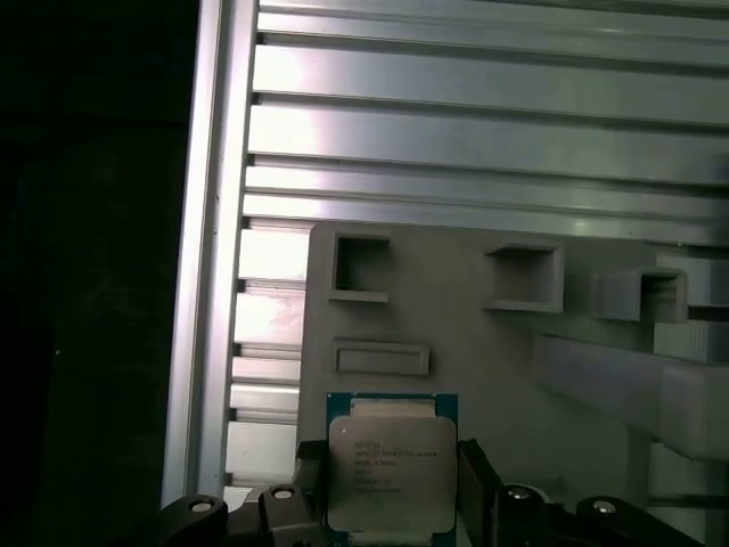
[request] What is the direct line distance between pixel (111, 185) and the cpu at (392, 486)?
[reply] roughly 118.9 cm
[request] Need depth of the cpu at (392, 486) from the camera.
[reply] roughly 14.7 cm
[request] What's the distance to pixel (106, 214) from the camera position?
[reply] roughly 110.8 cm
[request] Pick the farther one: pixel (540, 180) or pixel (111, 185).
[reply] pixel (111, 185)
